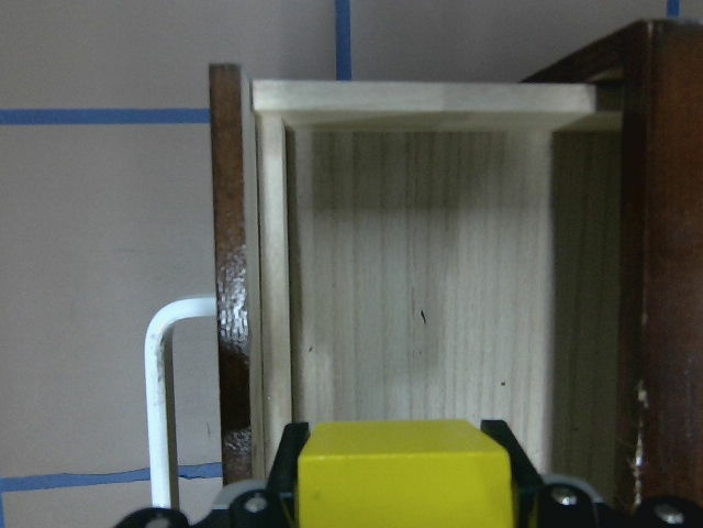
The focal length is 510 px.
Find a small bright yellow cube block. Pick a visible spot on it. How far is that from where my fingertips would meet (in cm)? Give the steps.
Where the fingertips would meet: pixel (393, 449), depth ≈ 16.0 cm
Small bright yellow cube block: pixel (437, 473), depth ≈ 12.8 cm
Forward = object depth - fingertip depth = 12.8 - 16.0 = -3.2 cm
Right of the fingertips ≈ 0.8 cm
Down from the fingertips ≈ -0.5 cm
Distance = √(forward² + right² + down²) = √((-3.2)² + 0.8² + (-0.5)²) = 3.3 cm
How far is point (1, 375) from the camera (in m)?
0.333
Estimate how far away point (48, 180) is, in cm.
32.4
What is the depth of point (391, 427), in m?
0.152
